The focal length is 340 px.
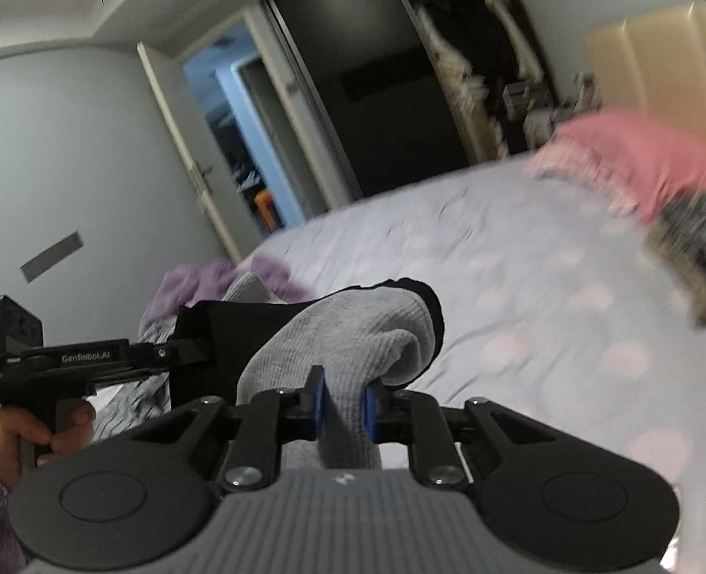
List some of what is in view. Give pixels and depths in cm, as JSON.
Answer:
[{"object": "doorway", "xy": [241, 136], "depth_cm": 349.9}, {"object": "garment", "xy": [352, 334], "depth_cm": 12.8}, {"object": "dark open wardrobe", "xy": [398, 76], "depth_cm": 237.8}]

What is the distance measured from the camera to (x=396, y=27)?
2183 millimetres

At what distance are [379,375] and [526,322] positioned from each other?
42.4cm

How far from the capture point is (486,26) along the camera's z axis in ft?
6.499

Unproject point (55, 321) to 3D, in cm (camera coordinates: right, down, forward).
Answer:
(-132.7, 14.3, 110.5)

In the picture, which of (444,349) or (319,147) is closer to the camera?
(444,349)

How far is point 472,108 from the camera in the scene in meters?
2.369

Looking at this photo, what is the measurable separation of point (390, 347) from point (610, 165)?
906mm

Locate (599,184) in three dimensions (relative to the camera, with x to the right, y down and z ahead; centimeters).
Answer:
(65.6, -27.5, 71.1)

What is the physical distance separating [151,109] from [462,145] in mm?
2522

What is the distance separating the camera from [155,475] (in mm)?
50

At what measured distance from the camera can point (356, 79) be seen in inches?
97.58

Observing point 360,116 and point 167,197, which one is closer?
point 167,197

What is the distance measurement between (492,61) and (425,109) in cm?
71.3

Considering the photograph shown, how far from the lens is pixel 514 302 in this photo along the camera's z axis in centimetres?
51.8

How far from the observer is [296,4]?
2267 millimetres

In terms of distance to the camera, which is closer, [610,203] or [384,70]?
[610,203]

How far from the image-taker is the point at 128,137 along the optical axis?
1.831 meters
